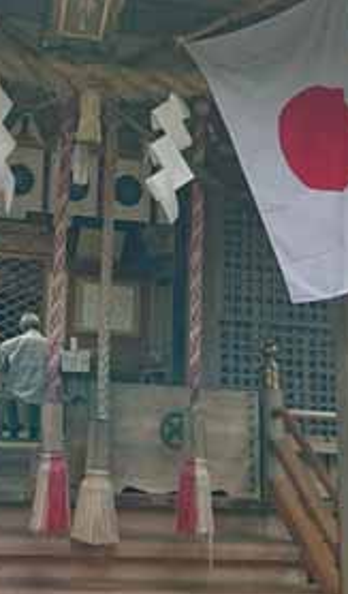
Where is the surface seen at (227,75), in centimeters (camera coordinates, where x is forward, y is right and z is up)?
(562, 34, 136)

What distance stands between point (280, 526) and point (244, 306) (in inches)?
135

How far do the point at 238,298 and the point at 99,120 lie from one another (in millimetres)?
4449

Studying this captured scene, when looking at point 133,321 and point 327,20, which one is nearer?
point 327,20

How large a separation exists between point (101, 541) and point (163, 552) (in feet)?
1.99

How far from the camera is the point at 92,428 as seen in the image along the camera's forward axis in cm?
609

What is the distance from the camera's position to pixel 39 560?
5.93 m

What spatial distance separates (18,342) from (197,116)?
3.67m

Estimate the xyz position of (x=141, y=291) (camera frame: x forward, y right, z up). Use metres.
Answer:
(11.18, -0.39, 0.08)

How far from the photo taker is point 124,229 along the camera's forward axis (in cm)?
1104

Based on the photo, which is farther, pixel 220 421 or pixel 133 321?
pixel 133 321

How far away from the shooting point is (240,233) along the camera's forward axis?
10294mm

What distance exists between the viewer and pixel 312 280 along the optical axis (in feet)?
18.7

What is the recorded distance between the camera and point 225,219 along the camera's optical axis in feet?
33.5

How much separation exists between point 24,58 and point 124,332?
232 inches

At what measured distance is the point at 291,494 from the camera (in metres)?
7.01

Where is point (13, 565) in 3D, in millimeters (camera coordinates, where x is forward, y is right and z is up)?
(5883, -982, -1601)

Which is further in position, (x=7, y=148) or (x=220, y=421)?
(x=220, y=421)

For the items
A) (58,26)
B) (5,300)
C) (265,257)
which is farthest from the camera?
(5,300)

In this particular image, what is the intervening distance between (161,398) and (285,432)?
38.1 inches

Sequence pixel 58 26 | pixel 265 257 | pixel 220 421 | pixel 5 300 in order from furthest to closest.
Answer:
pixel 5 300
pixel 265 257
pixel 220 421
pixel 58 26

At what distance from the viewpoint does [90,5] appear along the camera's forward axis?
213 inches

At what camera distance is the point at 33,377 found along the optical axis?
10145 mm
